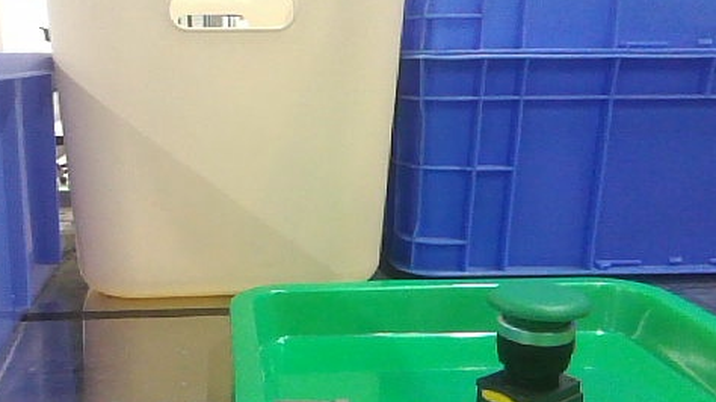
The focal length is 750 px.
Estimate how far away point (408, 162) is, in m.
0.55
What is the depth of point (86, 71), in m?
0.47
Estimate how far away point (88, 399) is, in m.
0.38
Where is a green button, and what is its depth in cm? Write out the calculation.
Pixel: (538, 301)
Edges: (488, 301), (589, 301)
Apparent size = 589 − 488 = 101 px
Physical size ≈ 3.7 cm
Distance = focal length × physical size ÷ apparent size = 750 × 3.7 ÷ 101 = 27.5 cm
